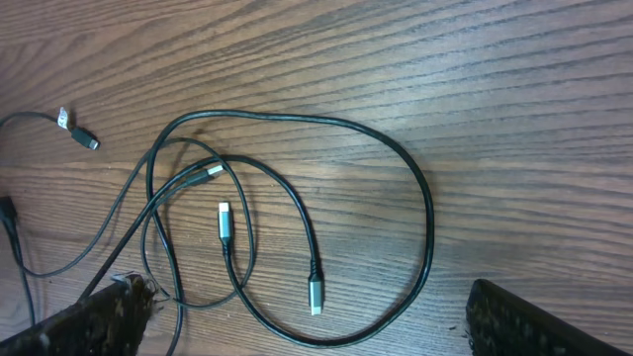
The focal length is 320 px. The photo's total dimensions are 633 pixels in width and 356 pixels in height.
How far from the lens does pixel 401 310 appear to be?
0.222 meters

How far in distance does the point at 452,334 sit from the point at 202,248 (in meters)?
0.205

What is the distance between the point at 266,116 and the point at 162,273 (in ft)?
0.590

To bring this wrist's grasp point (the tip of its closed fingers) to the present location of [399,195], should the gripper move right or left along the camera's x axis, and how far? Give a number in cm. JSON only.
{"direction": "right", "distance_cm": 5.8}

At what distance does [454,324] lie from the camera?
21.6cm

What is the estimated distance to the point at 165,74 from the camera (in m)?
0.267

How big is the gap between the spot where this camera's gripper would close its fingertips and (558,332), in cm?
5.8

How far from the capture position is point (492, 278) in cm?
20.5

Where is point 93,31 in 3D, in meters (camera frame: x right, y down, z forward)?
(-0.199, -0.132, 0.287)

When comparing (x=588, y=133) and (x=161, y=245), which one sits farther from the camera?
(x=161, y=245)

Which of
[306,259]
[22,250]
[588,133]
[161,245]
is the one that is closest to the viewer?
[588,133]

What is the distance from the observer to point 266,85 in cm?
23.9

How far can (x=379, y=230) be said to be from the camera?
0.738 feet

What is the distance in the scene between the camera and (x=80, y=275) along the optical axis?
1.092 ft

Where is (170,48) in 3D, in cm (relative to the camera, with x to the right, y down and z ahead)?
(-11.8, -10.5, 26.3)

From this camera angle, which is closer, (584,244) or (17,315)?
(584,244)

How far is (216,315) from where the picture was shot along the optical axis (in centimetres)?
28.2

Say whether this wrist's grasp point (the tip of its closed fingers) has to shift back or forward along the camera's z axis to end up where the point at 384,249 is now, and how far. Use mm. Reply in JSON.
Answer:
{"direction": "forward", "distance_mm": 131}

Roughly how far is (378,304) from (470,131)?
0.443 ft

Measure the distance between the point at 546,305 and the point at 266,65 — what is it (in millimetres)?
245

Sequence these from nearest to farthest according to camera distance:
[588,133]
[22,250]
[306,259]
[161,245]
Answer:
[588,133]
[306,259]
[161,245]
[22,250]

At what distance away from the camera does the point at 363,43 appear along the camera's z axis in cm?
21.3

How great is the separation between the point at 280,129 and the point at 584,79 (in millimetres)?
187

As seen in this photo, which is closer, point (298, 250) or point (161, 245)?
point (298, 250)

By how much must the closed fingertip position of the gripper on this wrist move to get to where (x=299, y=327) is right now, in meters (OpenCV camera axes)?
(-0.011, 0.086, 0.161)

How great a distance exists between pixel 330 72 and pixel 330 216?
10.2 centimetres

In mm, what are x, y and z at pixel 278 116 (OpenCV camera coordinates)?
(-26, -44, 236)
